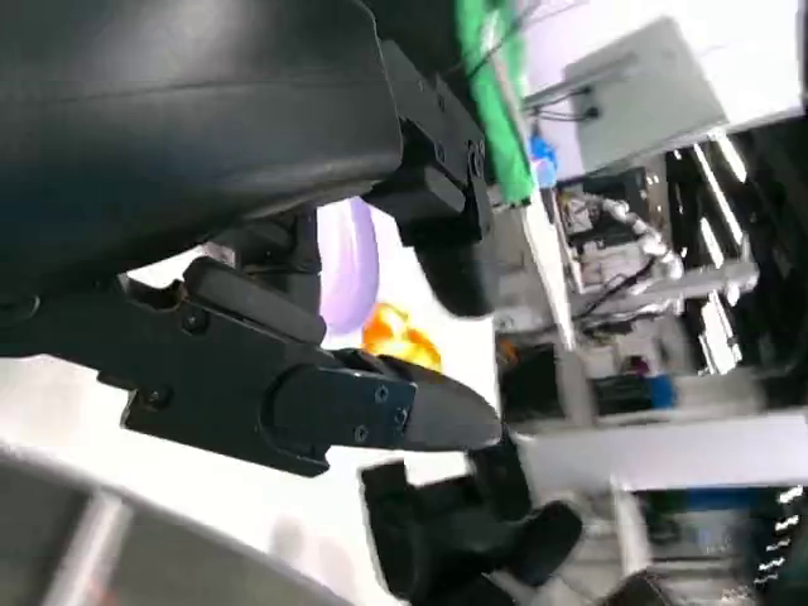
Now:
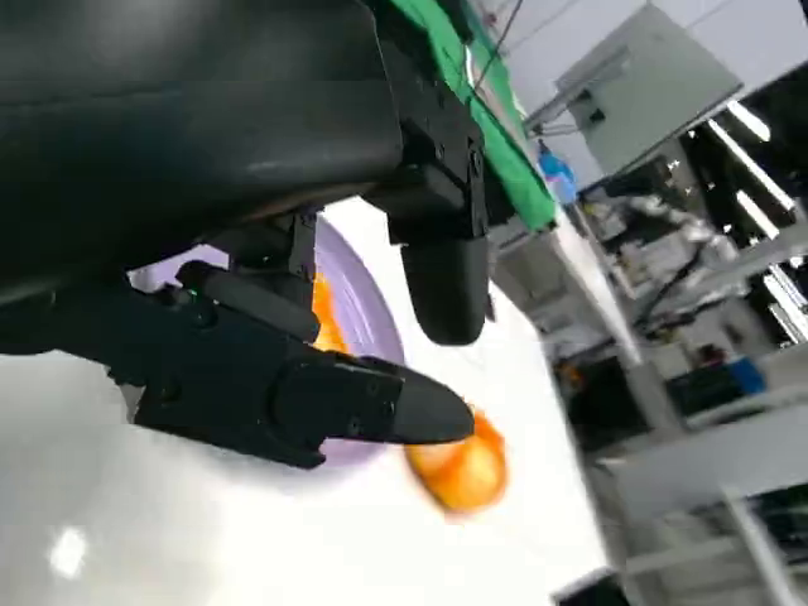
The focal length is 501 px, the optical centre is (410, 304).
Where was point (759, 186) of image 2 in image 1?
[720, 217]
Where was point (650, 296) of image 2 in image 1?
[597, 295]
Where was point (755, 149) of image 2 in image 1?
[727, 183]
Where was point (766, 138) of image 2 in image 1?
[742, 176]
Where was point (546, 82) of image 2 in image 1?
[556, 64]
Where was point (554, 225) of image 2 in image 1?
[528, 203]
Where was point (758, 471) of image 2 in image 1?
[646, 471]
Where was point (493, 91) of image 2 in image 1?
[505, 60]
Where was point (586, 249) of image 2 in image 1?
[551, 235]
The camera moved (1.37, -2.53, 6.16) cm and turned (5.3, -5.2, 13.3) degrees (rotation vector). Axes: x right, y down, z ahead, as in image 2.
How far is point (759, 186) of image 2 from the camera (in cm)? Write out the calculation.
Match in image 1: (720, 217)
Lens distortion: small
With the camera's turn undone = (720, 217) rotated by (-5.3, 5.2, -13.3) degrees = (755, 183)
Parallax in x = 755 - 759 = -4 px, too small to triangulate
Depth: about 441.1 cm
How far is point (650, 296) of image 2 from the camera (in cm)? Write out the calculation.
Match in image 1: (597, 295)
Lens distortion: small
With the camera's turn undone = (597, 295) rotated by (-5.3, 5.2, -13.3) degrees = (648, 292)
Parallax in y = 292 - 296 = -4 px, too small to triangulate
Depth: about 252.7 cm
